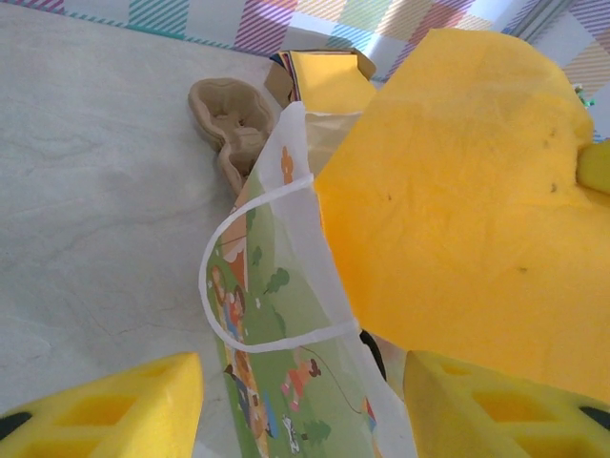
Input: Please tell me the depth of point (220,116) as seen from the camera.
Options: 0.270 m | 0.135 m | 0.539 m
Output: 0.539 m
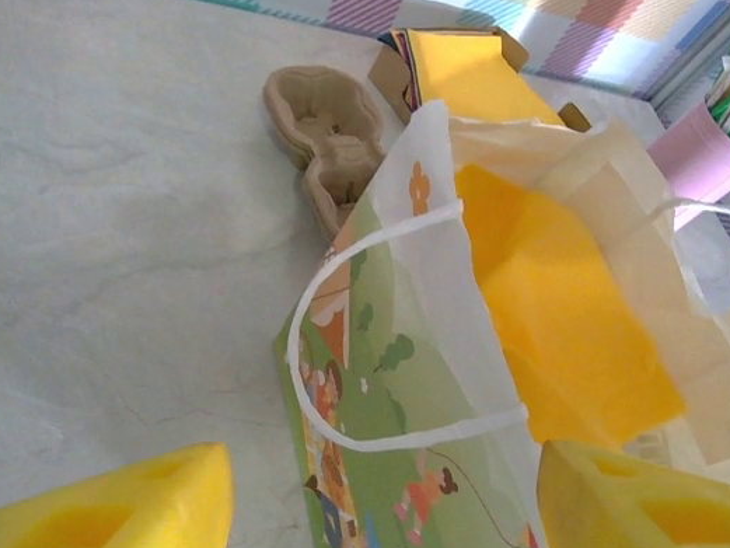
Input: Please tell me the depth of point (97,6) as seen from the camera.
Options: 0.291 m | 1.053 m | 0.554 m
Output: 0.554 m
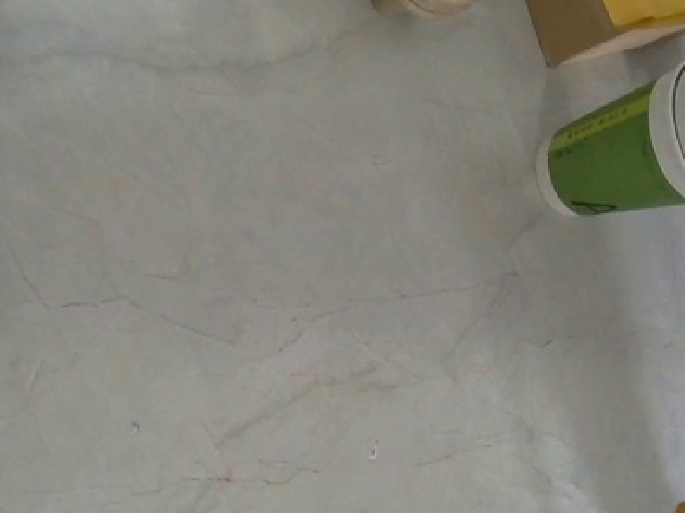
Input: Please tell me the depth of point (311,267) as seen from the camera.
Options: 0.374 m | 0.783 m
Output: 0.374 m
